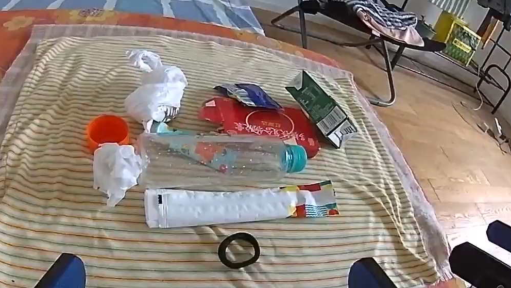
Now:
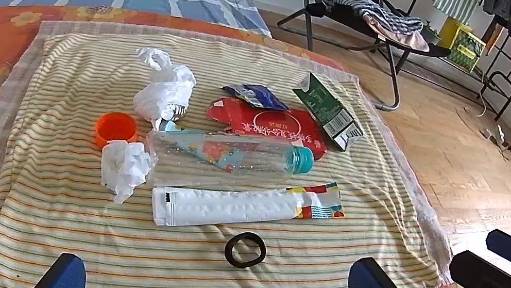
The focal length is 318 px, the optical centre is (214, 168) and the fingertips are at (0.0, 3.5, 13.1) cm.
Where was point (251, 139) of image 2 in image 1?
[244, 138]
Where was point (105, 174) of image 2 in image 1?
[98, 177]
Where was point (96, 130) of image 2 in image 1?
[88, 134]
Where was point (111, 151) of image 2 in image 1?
[103, 154]
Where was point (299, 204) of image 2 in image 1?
[293, 202]
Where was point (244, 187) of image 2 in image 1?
[237, 187]
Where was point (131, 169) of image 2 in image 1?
[123, 172]
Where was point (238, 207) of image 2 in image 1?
[231, 208]
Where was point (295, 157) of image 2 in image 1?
[289, 155]
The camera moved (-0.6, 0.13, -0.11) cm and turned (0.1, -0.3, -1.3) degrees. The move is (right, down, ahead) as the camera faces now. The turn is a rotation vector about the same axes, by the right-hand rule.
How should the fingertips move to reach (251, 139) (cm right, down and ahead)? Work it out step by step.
Match in image 1: (244, 138)
Lens distortion: small
Corrected for the turn = (244, 138) rotated by (-0.1, 0.3, 1.3) degrees = (246, 139)
Shift in x = 246 - 251 = -5 px, too small to triangulate
Depth ≈ 36.7 cm
Right of the camera = (x - centre x) * depth / focal length = (251 - 214) * 36.7 / 318 = 4.3 cm
Down from the camera = (y - centre y) * depth / focal length = (139 - 168) * 36.7 / 318 = -3.3 cm
From the fingertips = (right, down, depth) - fingertips = (4.3, -3.3, 36.7) - (0.0, 3.5, 13.1) = (4.3, -6.8, 23.6) cm
Would the fingertips close on that exact spot? no
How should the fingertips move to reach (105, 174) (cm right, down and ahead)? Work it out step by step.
Match in image 1: (98, 177)
Lens distortion: small
Corrected for the turn = (98, 177) rotated by (-0.1, 0.3, 1.3) degrees = (100, 175)
Shift in x = 100 - 105 = -5 px, too small to triangulate
Depth ≈ 28.6 cm
Right of the camera ≈ -10.2 cm
Down from the camera ≈ 0.6 cm
From the fingertips = (right, down, depth) - fingertips = (-10.2, 0.6, 28.6) - (0.0, 3.5, 13.1) = (-10.2, -2.9, 15.5) cm
Would the fingertips close on that exact spot? no
